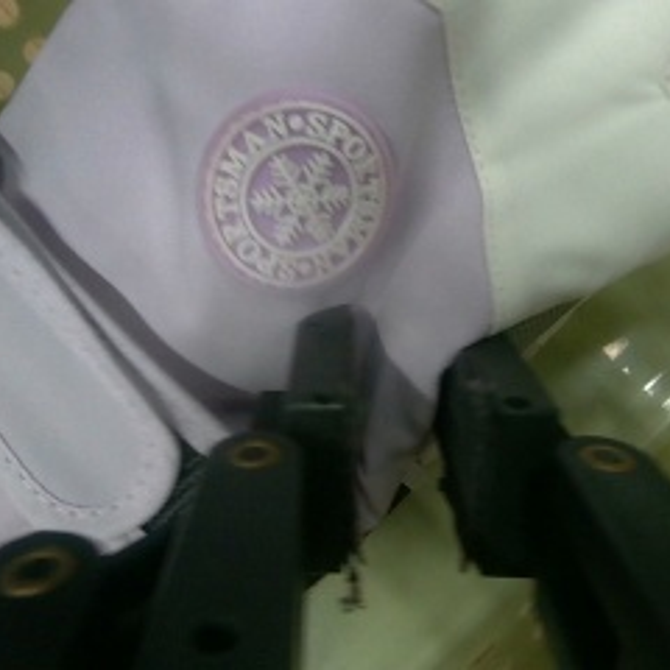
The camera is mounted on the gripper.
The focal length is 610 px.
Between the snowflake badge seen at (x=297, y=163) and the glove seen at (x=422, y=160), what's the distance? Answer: 0.7 in.
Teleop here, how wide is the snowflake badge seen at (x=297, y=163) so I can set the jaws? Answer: 1.0 in.
